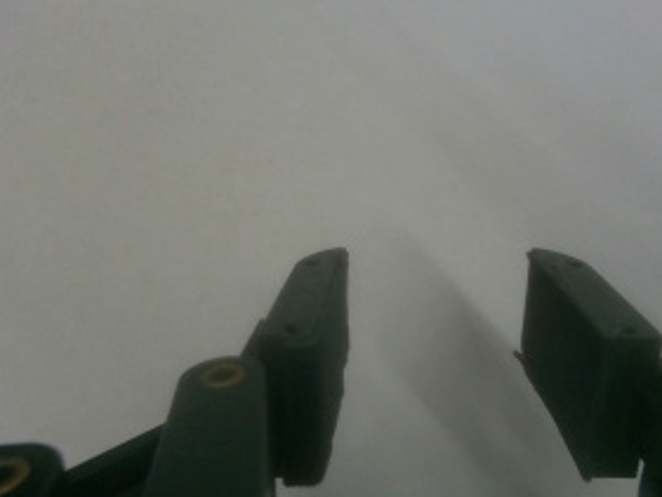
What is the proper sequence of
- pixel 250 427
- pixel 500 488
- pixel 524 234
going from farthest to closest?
pixel 524 234
pixel 500 488
pixel 250 427

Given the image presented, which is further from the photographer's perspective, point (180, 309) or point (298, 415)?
point (180, 309)

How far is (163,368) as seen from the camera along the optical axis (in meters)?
0.142

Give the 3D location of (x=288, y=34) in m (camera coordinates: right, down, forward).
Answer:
(-0.014, -0.073, 0.179)

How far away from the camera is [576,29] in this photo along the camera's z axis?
161mm

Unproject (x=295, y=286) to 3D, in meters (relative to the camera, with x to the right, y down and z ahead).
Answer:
(-0.006, 0.006, 0.088)

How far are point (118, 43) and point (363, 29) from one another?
86 millimetres

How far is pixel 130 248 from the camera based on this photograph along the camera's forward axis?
0.157 meters

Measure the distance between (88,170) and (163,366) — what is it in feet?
0.227

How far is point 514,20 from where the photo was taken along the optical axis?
0.166 m

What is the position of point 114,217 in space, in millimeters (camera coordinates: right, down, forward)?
(-64, -9, 162)

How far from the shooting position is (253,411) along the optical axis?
64 mm

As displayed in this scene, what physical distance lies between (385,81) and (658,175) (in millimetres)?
88

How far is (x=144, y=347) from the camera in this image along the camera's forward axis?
5.72 inches

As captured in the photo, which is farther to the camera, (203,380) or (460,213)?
(460,213)

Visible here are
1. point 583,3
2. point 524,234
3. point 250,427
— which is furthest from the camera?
point 583,3

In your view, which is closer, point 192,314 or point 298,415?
point 298,415

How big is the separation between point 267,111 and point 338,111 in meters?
0.023

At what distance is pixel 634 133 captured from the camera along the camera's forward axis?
0.474 feet

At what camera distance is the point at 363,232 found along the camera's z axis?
0.484ft

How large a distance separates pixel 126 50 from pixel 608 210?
0.549ft

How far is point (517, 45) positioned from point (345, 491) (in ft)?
0.471

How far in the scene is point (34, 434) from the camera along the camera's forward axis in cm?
14.2
